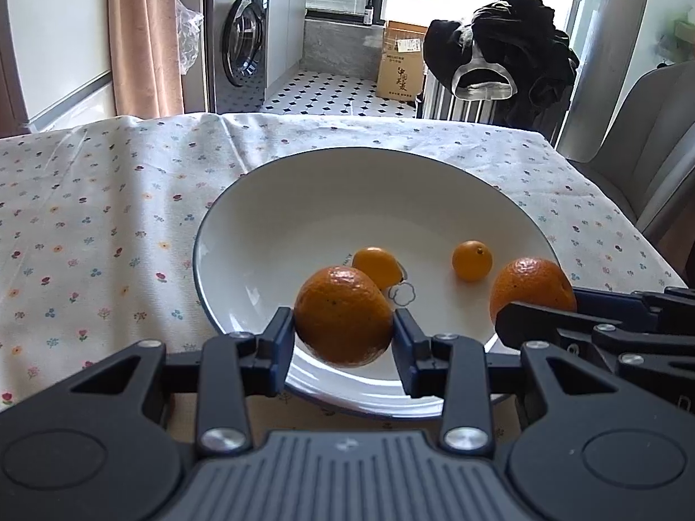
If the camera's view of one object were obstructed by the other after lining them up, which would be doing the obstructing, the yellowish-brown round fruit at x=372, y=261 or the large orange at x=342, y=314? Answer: the large orange
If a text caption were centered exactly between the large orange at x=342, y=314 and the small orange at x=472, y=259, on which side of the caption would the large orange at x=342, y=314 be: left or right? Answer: left
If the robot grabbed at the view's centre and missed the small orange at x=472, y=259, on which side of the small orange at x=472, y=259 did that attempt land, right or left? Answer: left
